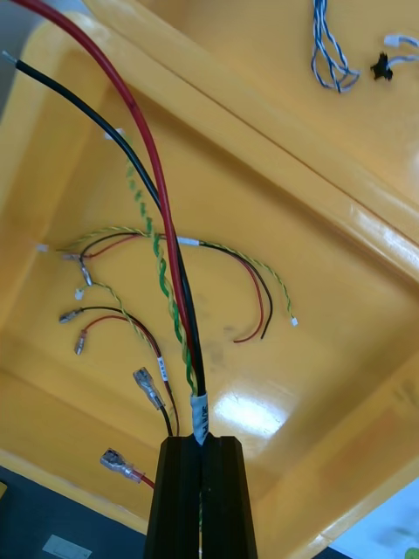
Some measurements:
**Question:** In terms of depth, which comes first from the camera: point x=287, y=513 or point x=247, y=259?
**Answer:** Comparing how far point x=287, y=513 and point x=247, y=259 are from the camera, the nearer is point x=247, y=259.

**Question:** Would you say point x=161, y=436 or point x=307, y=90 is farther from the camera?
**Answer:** Between point x=161, y=436 and point x=307, y=90, the one lying at greater depth is point x=161, y=436.

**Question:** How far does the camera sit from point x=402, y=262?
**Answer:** Point x=402, y=262 lies at roughly 18.4cm from the camera.

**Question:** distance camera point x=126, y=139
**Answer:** In camera coordinates, point x=126, y=139 has a depth of 23.2cm.

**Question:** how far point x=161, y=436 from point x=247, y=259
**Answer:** distance from point x=161, y=436 to point x=247, y=259 is roughly 19.5cm

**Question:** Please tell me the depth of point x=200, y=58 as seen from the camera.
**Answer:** From the viewpoint of this photo, point x=200, y=58 is 15.6cm away.

